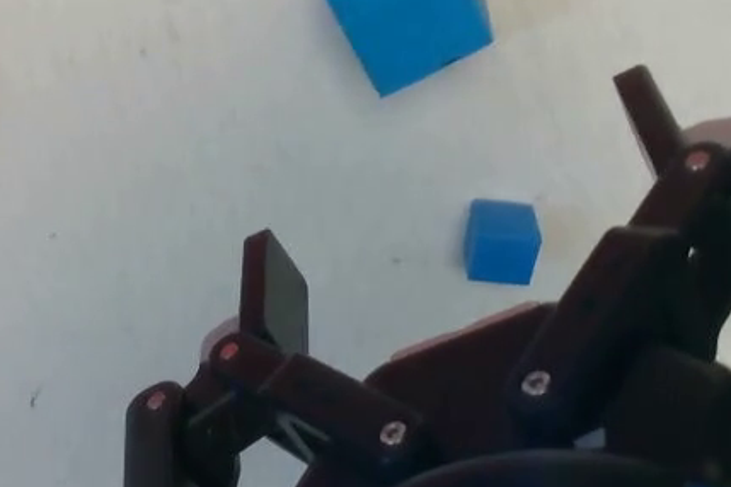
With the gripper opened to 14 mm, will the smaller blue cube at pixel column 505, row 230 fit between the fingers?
nope
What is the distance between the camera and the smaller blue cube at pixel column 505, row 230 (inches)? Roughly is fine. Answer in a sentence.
The camera is separated from the smaller blue cube at pixel column 505, row 230 by 19 in.
